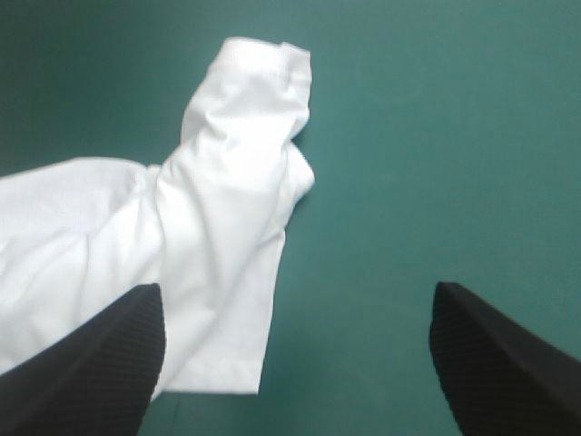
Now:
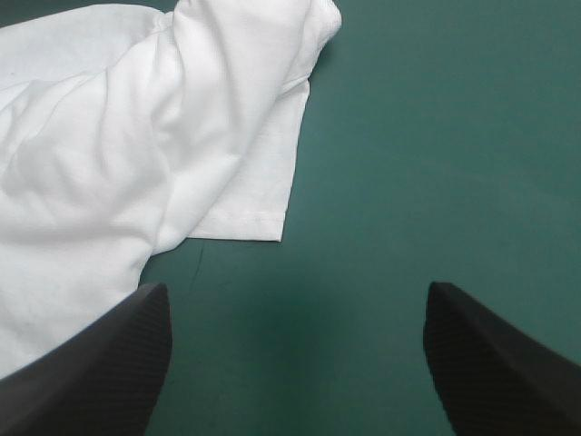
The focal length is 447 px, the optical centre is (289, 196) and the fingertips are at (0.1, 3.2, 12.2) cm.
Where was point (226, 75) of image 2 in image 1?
[205, 238]
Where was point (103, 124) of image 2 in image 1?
[83, 293]
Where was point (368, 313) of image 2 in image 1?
out of view
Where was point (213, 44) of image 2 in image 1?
[193, 210]
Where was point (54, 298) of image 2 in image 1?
out of view
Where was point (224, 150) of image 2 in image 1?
[202, 304]
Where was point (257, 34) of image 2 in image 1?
[235, 204]
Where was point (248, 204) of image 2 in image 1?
[225, 353]
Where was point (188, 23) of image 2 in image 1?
[169, 191]
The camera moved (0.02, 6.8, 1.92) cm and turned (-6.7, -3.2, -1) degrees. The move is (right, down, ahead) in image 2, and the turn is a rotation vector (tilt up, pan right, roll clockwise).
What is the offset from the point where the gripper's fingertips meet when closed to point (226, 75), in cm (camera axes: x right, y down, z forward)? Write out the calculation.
In image 1: (205, 238)
Lens distortion: small
Without the rotation = (205, 238) rotated by (6.7, 3.2, 1) degrees = (231, 184)
Disparity in y = 184 - 75 = 109 px
Pixels from centre = 184 - 196 = -12 px
Depth = (focal length * move down - pixels from centre * move ahead) / disparity = (447 * 6.8 - (-12) * 1.92) / 109 = (3039.6 - (-23.04)) / 109 = 3062.64 / 109 = 28.1 cm
Right of the camera = (x - centre x) * depth / focal length = (226 - 289) * 28.1 / 447 = -4.0 cm
Down from the camera = (y - centre y) * depth / focal length = (75 - 196) * 28.1 / 447 = -7.6 cm
Offset = (right, down, depth) - fingertips = (-4.0, -7.6, 28.1) - (0.1, 3.2, 12.2) = (-4.1, -10.8, 15.9) cm
Between the fingers? no
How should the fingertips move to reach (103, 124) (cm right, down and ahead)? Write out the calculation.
In image 1: (83, 293)
Lens distortion: small
Without the rotation = (83, 293) rotated by (6.7, 3.2, 1) degrees = (115, 235)
Disparity in y = 235 - 124 = 111 px
Pixels from centre = 235 - 196 = 39 px
Depth = (focal length * move down - pixels from centre * move ahead) / disparity = (447 * 6.8 - 39 * 1.92) / 111 = (3039.6 - 74.88) / 111 = 2964.72 / 111 = 26.7 cm
Right of the camera ~ -11.0 cm
Down from the camera ~ -4.3 cm
Offset = (right, down, depth) - fingertips = (-11.0, -4.3, 26.7) - (0.1, 3.2, 12.2) = (-11.1, -7.5, 14.5) cm
Between the fingers? no
